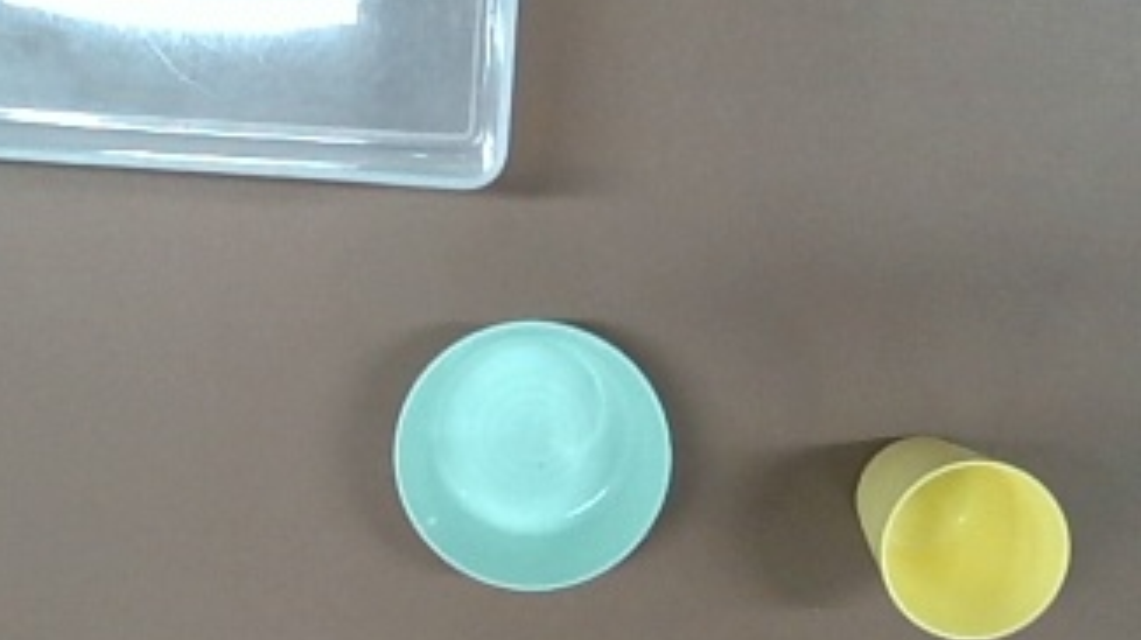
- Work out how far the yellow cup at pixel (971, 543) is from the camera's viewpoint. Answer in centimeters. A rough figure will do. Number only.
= 61
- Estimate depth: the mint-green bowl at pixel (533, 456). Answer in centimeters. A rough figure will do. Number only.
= 63
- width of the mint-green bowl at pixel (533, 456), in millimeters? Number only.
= 126
